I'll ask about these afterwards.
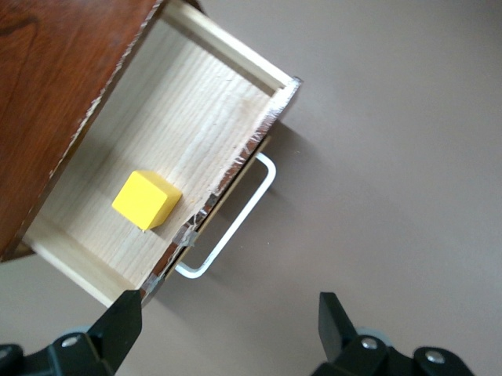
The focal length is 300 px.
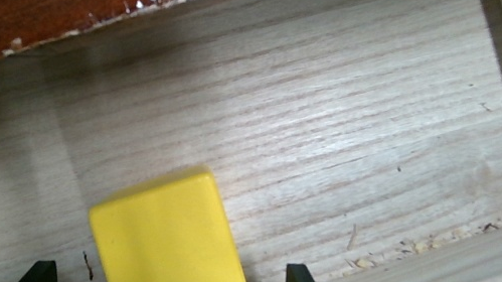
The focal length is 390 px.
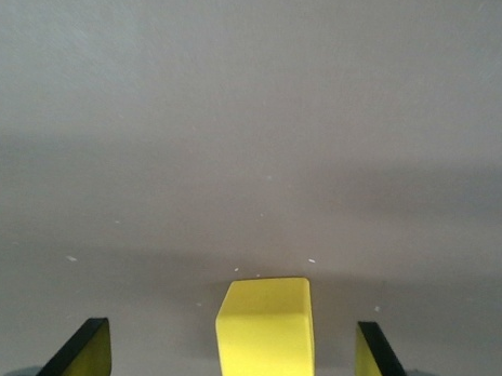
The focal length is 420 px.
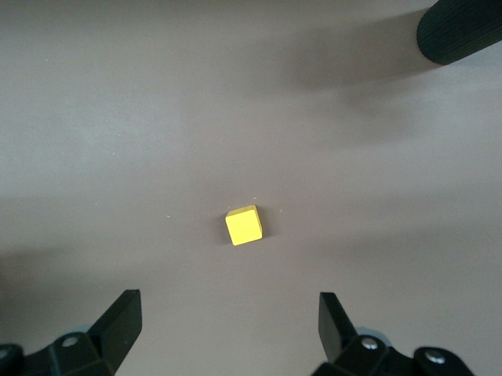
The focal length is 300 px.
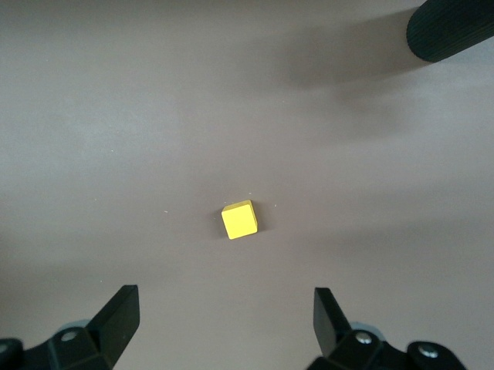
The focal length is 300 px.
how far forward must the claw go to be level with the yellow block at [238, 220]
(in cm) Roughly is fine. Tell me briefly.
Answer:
Approx. 32 centimetres.
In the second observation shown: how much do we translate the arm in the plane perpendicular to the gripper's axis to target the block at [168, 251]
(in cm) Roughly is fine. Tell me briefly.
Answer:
0 centimetres left and 2 centimetres up, roughly.
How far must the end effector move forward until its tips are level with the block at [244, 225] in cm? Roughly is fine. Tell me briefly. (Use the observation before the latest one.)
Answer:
That'd be 32 centimetres.
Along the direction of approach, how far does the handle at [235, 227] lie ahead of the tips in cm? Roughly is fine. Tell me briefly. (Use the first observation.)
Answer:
Looks like 18 centimetres.
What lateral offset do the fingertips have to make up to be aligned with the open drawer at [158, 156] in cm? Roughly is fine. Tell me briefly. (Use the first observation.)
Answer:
Close to 11 centimetres left.
